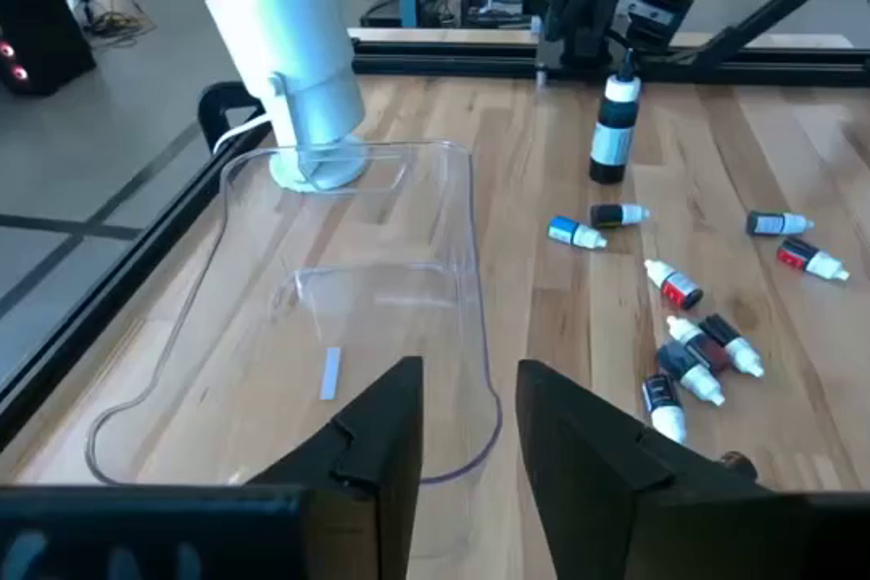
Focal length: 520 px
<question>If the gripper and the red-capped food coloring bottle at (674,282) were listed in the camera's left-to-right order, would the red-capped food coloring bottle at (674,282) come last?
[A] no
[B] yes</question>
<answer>B</answer>
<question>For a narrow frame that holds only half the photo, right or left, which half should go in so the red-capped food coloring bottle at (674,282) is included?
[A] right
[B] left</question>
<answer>A</answer>
